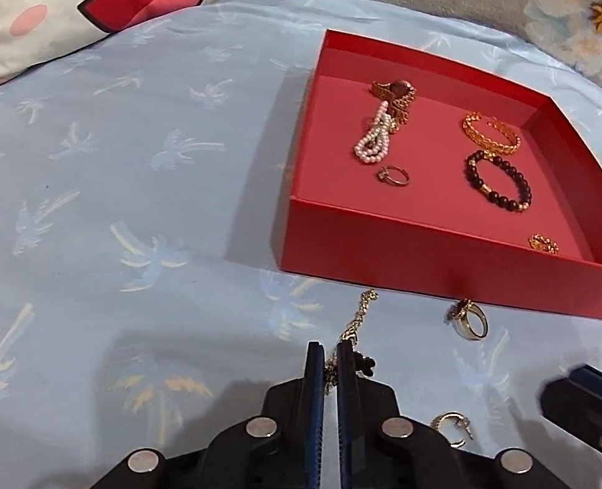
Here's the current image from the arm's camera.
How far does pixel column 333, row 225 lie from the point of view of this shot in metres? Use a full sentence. As far as I can tell, pixel column 333, row 225 is 0.165 m from the camera.
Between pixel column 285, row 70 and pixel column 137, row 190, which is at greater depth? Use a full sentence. Measured from the camera, the farther of pixel column 285, row 70 and pixel column 137, row 190 is pixel column 285, row 70.
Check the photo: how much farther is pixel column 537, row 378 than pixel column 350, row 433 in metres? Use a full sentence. Depth-wise, pixel column 537, row 378 exceeds pixel column 350, row 433 by 0.095 m.
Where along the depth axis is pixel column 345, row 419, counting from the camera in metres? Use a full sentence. The camera sees pixel column 345, row 419 at a depth of 0.082 m.
